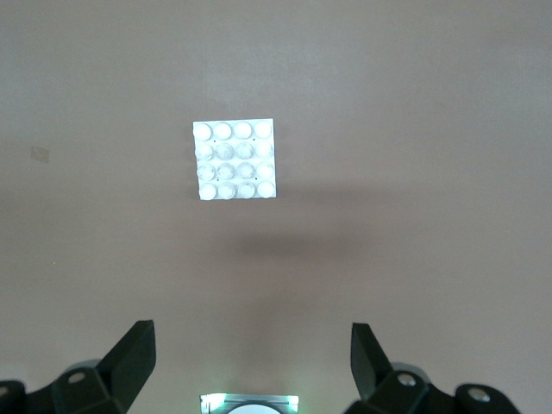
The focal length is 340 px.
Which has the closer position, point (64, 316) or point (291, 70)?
point (291, 70)

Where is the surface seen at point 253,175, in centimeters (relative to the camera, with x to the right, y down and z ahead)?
(-4.1, -5.3, 54.5)

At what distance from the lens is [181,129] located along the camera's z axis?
53.9 cm

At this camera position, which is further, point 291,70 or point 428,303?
point 428,303

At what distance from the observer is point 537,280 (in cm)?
60.0

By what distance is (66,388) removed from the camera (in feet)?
0.33

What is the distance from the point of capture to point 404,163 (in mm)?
549

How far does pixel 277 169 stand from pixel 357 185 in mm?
137

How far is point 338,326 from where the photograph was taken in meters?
0.62

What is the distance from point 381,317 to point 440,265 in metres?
0.14

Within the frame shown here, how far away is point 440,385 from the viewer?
65.8 centimetres

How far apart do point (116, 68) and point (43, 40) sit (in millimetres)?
115

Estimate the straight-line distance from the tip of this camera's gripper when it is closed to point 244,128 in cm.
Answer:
40.7

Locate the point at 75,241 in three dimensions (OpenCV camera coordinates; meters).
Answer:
(-0.358, 0.058, 0.585)

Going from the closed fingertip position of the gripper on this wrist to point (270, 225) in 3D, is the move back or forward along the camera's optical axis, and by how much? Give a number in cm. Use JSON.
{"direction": "forward", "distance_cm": 41.4}

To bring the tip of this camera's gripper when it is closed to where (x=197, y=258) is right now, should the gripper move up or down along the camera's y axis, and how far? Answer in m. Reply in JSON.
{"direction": "down", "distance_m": 0.029}

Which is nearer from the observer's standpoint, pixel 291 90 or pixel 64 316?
pixel 291 90

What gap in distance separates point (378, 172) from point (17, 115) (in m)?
0.59

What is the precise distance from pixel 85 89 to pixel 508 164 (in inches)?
27.39

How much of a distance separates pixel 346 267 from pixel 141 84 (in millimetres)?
458

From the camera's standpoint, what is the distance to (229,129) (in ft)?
1.71

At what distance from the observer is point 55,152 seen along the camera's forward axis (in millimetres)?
547

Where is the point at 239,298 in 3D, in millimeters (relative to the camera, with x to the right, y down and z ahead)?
(-71, 166, 612)

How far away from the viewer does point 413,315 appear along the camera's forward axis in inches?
24.36

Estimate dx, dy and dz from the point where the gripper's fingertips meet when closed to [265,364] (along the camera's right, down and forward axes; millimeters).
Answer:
(-14, 244, 483)
